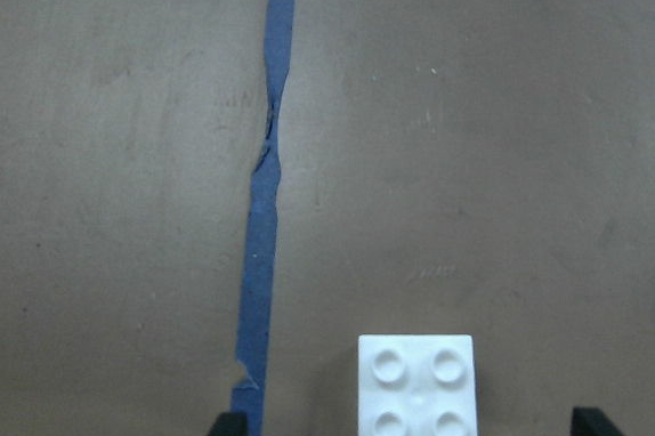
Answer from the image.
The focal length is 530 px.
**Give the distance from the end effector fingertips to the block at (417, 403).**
About 0.9 inches.

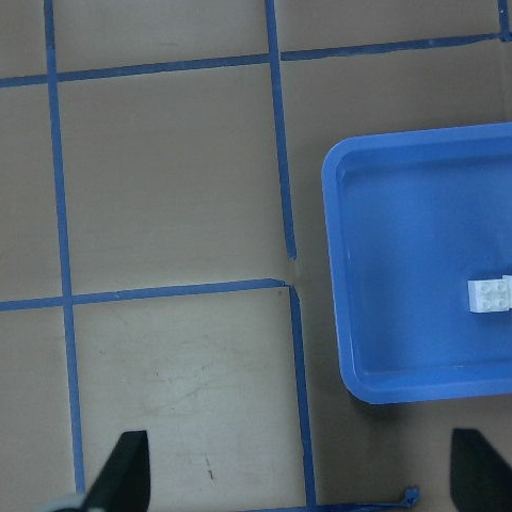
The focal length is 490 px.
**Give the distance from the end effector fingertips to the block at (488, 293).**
About 15.7 inches.

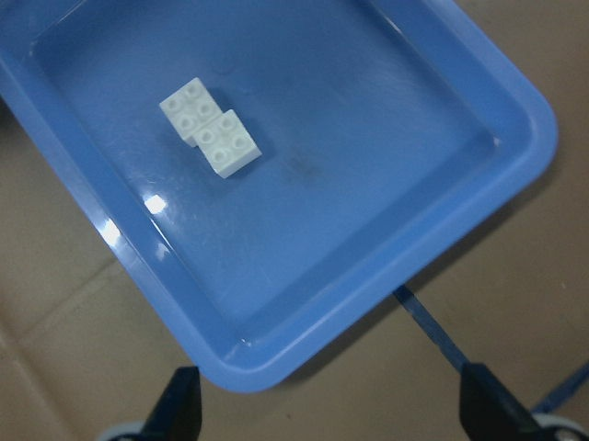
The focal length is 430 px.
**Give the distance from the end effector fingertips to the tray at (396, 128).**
About 7.3 inches.

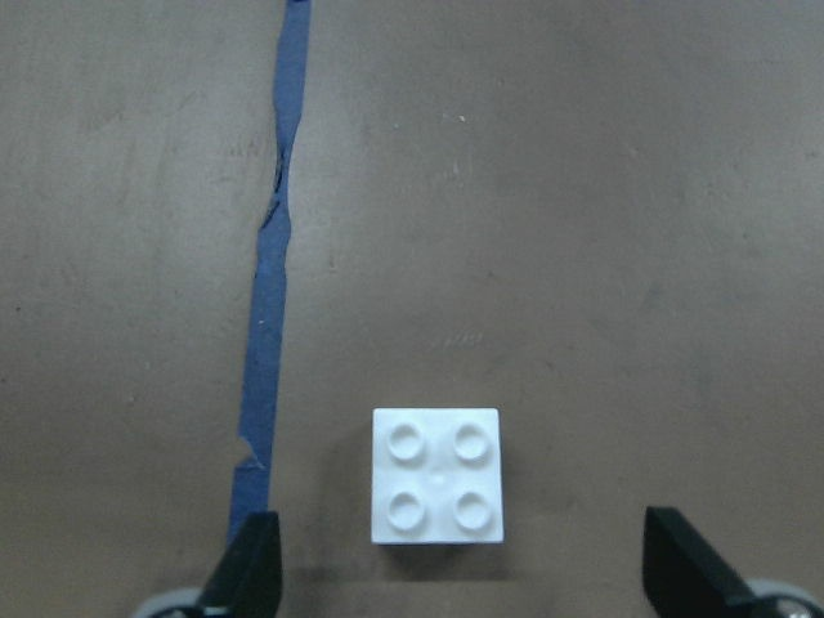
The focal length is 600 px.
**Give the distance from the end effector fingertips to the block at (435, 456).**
About 1.0 inches.

